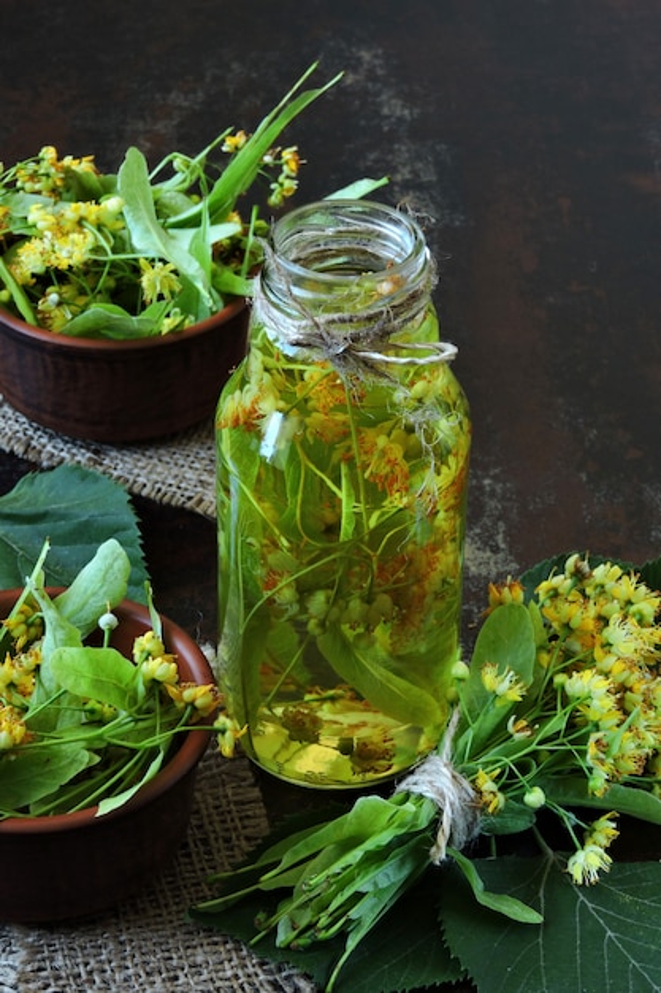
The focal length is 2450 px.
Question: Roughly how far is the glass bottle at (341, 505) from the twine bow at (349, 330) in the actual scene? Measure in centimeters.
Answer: 5.6 cm

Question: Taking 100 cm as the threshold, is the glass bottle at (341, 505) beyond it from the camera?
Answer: no

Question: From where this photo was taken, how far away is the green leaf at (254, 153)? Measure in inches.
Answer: 35.3 in

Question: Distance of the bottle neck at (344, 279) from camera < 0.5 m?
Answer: no

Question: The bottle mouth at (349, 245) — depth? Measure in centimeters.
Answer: 73.4 cm

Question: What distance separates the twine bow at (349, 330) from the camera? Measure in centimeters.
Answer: 70.3 cm

